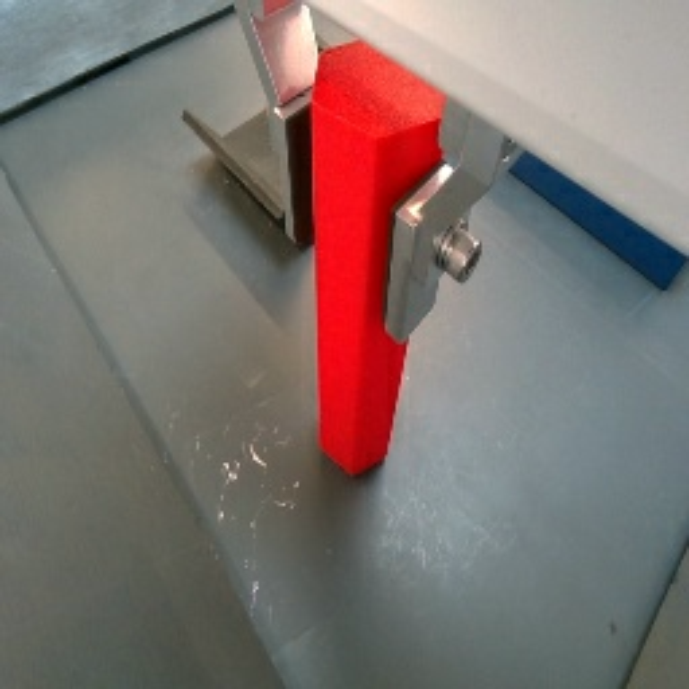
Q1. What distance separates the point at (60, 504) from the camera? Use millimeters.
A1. 170mm

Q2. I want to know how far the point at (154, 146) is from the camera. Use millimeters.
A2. 356mm

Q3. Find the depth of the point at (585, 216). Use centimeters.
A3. 30.3cm

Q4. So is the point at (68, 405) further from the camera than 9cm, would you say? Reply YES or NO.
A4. YES

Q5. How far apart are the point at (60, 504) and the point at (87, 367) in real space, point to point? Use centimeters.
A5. 7.9cm

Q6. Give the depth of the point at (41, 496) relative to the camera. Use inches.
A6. 6.6in

